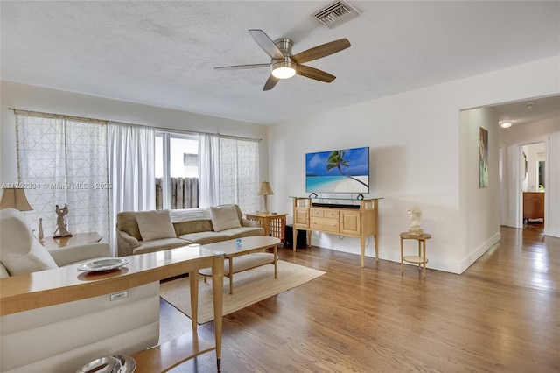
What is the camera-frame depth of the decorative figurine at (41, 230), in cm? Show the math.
Edge pixels: (41, 218), (40, 242)
Actual size across the view ≈ 29.9 cm
Size in pixels = √((41 - 40)² + (242 - 218)²) = 24 px
Focal length ≈ 280 px
Distance from the camera = focal length × actual size / size in pixels = 280 × 29.9 / 24 = 348.8 cm
